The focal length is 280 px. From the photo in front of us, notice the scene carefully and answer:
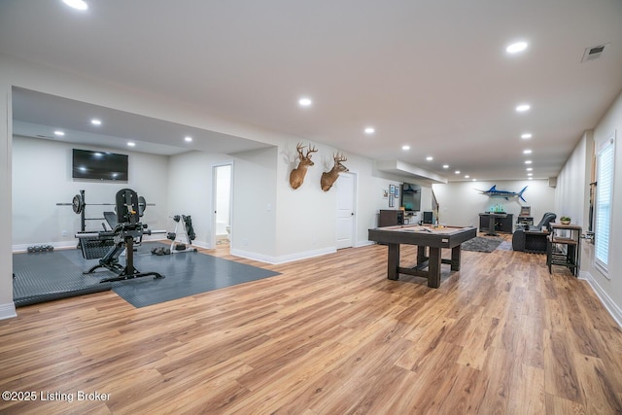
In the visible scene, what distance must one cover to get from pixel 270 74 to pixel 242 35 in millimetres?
681

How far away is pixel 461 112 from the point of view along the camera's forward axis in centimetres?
405

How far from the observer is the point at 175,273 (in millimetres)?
4648

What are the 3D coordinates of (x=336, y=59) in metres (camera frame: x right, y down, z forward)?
(0.24, -1.39, 2.62)

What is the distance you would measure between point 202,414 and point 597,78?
4543 mm

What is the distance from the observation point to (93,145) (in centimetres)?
725

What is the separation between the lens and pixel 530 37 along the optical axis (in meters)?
2.20

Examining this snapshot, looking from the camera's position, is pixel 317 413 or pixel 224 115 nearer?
pixel 317 413

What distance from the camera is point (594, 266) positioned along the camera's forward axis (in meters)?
4.12

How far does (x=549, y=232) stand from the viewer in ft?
21.2

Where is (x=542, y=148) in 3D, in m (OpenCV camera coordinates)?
(5.31, -1.36, 6.41)

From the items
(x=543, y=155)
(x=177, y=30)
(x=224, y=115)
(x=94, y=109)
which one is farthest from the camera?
(x=543, y=155)

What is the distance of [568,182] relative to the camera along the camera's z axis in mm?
7414

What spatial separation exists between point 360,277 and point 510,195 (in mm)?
12149

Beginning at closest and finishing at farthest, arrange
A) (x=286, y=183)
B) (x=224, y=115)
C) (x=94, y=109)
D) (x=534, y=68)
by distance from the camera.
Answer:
(x=534, y=68) → (x=94, y=109) → (x=224, y=115) → (x=286, y=183)

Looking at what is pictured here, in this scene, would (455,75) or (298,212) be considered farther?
(298,212)

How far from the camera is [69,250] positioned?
21.4 feet

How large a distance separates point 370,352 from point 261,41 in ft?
8.96

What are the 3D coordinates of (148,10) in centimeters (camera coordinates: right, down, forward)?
(-116, -141, 200)

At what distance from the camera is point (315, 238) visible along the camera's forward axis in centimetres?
634

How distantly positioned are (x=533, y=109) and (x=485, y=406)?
389cm

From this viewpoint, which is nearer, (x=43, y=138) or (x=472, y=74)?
(x=472, y=74)

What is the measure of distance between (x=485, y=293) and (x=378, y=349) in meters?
2.39
